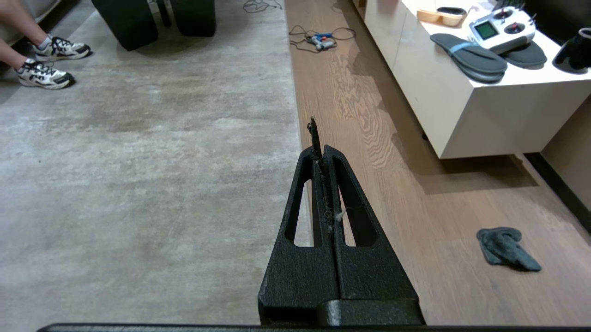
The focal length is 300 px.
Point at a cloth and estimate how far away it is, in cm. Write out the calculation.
Pixel: (505, 249)
Opposite edges: (506, 265), (513, 228)
Size in the image = sqrt((513 - 506)^2 + (265 - 228)^2) = 38 px
Physical size ≈ 11.8 cm
Distance from the camera = focal length * physical size / size in the image = 300 * 11.8 / 38 = 93.2 cm
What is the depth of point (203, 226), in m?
0.99
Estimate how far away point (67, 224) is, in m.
1.00
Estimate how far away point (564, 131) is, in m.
1.01
